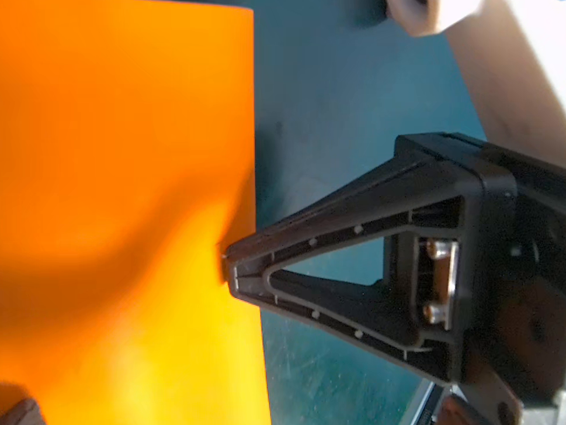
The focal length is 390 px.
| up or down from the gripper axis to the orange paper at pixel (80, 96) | up |
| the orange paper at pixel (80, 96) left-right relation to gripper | left |
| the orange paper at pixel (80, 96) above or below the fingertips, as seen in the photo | above |
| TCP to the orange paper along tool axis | 3.3 cm |
